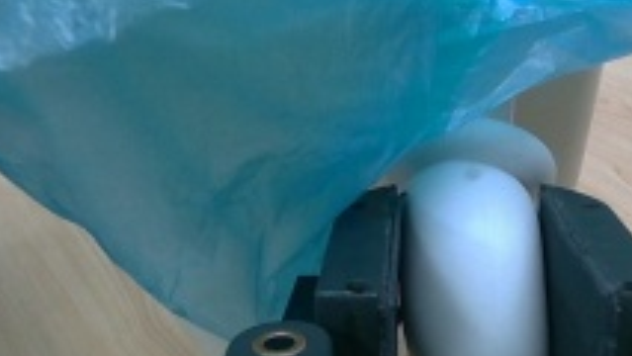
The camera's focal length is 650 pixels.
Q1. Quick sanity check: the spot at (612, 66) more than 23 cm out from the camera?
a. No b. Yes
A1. b

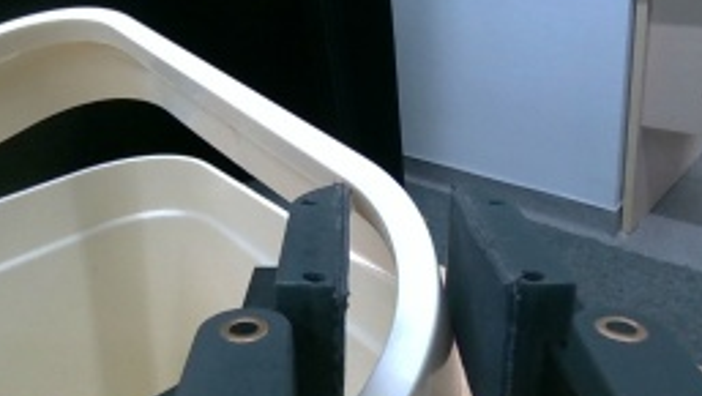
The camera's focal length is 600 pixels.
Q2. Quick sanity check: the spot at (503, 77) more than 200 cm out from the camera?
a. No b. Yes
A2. a

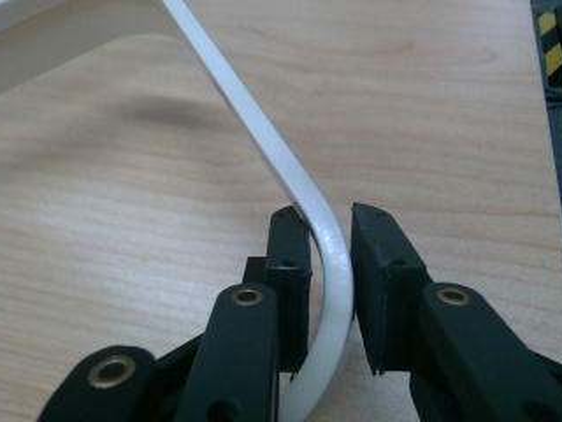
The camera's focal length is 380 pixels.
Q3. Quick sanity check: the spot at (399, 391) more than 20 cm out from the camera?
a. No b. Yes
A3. a

